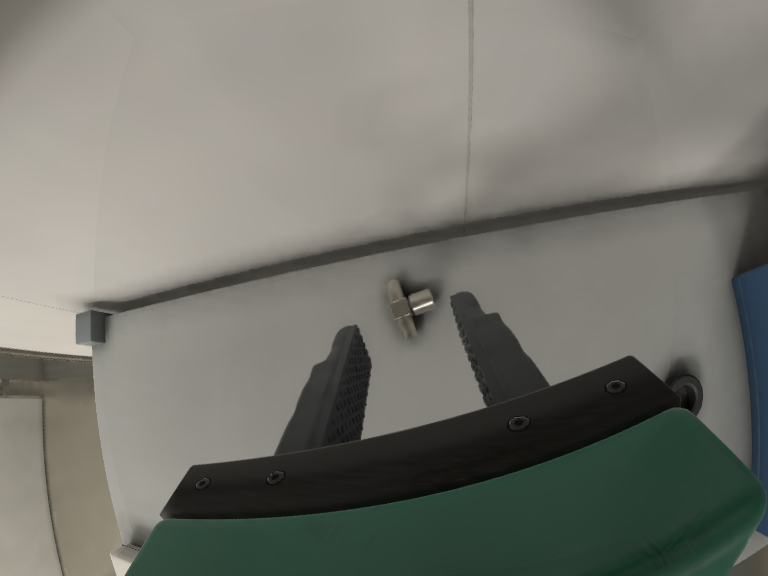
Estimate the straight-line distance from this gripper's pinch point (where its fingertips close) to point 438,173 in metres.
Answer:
0.084

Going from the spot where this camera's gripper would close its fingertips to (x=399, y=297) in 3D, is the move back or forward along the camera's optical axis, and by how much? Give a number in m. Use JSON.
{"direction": "forward", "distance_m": 0.055}

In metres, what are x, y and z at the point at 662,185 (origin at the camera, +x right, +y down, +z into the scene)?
(0.223, -0.082, 0.229)

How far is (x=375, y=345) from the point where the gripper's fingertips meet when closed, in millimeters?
68

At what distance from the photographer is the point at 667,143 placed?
167mm

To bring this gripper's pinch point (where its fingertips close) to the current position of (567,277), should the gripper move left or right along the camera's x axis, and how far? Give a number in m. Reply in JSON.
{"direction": "right", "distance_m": 0.113}

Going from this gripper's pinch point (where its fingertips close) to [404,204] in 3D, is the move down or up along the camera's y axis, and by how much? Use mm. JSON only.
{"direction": "up", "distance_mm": 72}

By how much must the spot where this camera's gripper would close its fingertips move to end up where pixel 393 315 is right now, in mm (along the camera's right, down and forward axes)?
(-7, -4, 52)

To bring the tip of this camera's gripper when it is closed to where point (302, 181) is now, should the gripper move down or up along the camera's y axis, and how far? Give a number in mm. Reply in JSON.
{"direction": "up", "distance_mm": 75}

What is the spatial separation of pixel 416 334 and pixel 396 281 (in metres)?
0.037

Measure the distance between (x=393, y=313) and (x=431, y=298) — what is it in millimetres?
26

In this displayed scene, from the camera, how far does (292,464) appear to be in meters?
0.072

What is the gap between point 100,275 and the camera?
23.5 centimetres

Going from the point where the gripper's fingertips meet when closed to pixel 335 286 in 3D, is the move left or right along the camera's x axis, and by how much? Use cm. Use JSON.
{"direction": "left", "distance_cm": 4.7}

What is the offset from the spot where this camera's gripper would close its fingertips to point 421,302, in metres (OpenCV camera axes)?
(0.011, -0.012, 0.049)

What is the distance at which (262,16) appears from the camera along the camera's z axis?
0.261 ft

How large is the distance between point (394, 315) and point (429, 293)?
26mm

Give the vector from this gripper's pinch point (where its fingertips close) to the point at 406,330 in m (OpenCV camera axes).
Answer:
(0.001, 0.005, 0.050)

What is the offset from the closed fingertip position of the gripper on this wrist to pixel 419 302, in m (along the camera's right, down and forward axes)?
(0.010, -0.012, 0.049)

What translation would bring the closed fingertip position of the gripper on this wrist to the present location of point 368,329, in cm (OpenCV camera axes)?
(-2.3, 0.7, 6.6)
